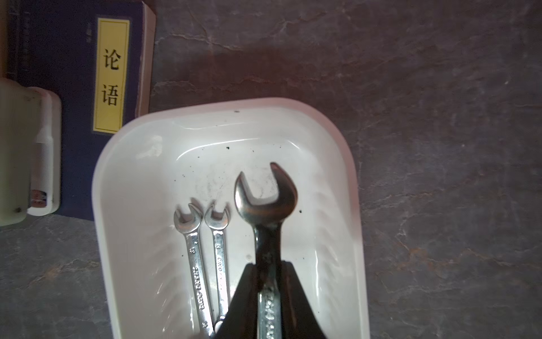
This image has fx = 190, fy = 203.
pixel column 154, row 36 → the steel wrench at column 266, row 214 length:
19.7 centimetres
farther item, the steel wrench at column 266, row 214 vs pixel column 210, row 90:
pixel column 210, row 90
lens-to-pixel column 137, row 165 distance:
14.6 centimetres
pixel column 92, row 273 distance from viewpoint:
19.7 centimetres
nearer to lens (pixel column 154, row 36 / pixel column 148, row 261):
pixel column 148, row 261
